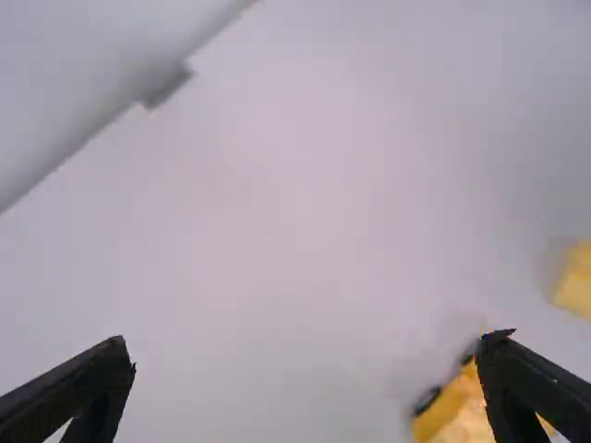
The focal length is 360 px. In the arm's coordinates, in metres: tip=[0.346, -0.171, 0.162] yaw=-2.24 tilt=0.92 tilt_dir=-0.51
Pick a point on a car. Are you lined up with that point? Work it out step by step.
Car: pixel (452, 410)
Going straight down, the gripper lands at: (360, 382)
Offset right in the picture ≈ 0.058 m
Offset up in the picture ≈ -0.018 m
Picture right, in the arm's axes = (cos(yaw), sin(yaw)) = (cos(-2.24), sin(-2.24)) = (-0.620, -0.784)
Picture up, in the arm's axes = (-sin(yaw), cos(yaw)) = (0.784, -0.620)
Move = offset right × picture right + offset up × picture up = 0.058 × (-0.620, -0.784) + (-0.018) × (0.784, -0.620) = (-0.050, -0.034) m
Goal = tip + move = (0.346, -0.171) + (-0.050, -0.034) = (0.296, -0.205) m
Distance to move = √((-0.050)² + (-0.034)²) = 0.060 m
Lined up (within 0.02 m)? 0.060 ≥ 0.02, so no
